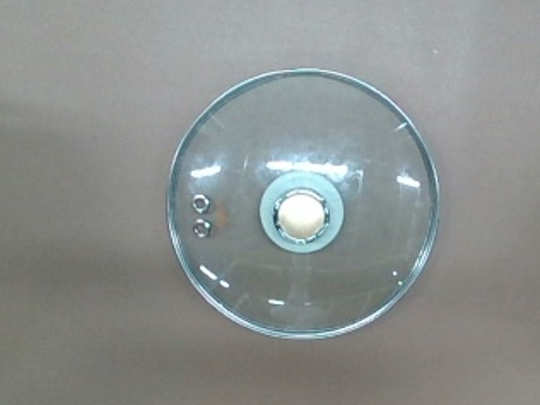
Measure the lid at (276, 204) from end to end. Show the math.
True size ≈ 24.1 cm
Edge pixels: (168, 204), (438, 204)
Size in pixels = 438 − 168 = 270 px
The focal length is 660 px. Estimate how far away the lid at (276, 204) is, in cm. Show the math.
Depth = focal length × true size ÷ size in pixels = 660 × 24.1 ÷ 270 = 58.9 cm
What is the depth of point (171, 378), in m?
0.61
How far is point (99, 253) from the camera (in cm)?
59.5
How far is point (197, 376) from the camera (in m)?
0.61
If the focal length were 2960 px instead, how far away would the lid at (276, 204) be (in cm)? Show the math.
Depth = focal length × true size ÷ size in pixels = 2960 × 24.1 ÷ 270 = 264.2 cm
